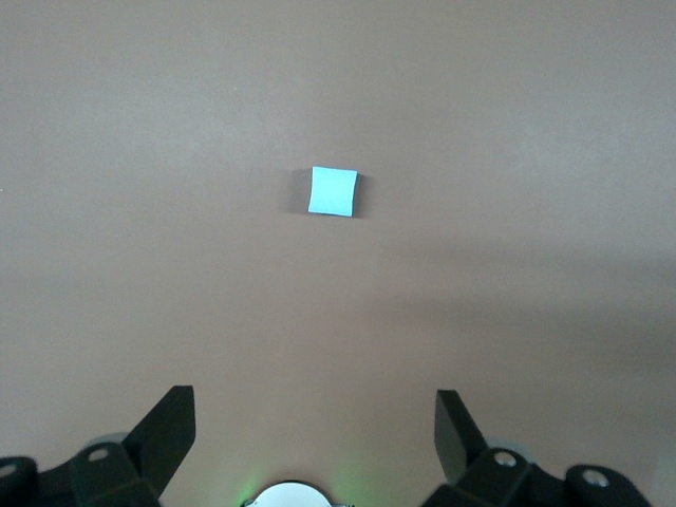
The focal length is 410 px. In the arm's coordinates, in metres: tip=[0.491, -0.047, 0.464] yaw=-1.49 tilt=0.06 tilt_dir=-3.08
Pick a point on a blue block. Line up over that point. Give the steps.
Blue block: pixel (332, 195)
Going straight down, the gripper lands at: (335, 253)
Error right in the image ≈ -0.001 m
Error up in the image ≈ 0.086 m
Image right, in the arm's axes = (cos(yaw), sin(yaw)) = (cos(-1.49), sin(-1.49)) = (0.081, -0.997)
Image up, in the arm's axes = (-sin(yaw), cos(yaw)) = (0.997, 0.081)
Move = error right × image right + error up × image up = -0.001 × (0.081, -0.997) + 0.086 × (0.997, 0.081) = (0.086, 0.008) m
New position = tip + move = (0.491, -0.047) + (0.086, 0.008) = (0.577, -0.039) m
Length of the move = √(0.086² + 0.008²) = 0.086 m
Lined up before moving (within 0.02 m)? 0.086 ≥ 0.02, so no
